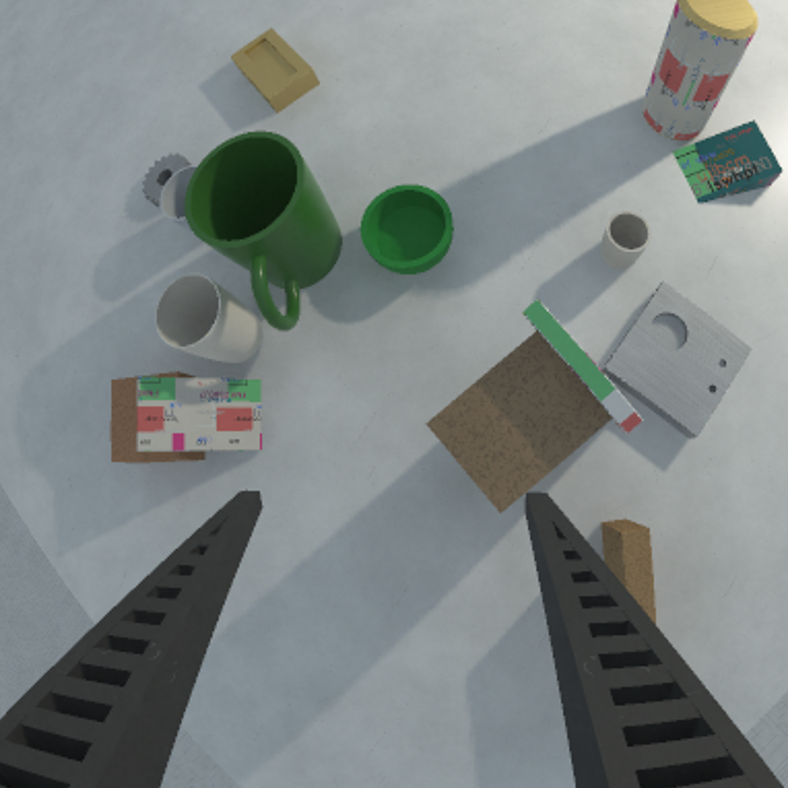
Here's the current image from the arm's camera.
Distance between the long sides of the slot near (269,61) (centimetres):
2.2 cm
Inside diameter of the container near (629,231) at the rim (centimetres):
2.6 cm
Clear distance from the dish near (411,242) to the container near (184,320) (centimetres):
9.3 cm
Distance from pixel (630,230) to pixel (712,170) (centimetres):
9.5 cm
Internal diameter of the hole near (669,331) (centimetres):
2.7 cm
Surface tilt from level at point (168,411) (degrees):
39°
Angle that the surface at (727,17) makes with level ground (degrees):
1°
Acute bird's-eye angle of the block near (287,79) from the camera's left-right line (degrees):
54°
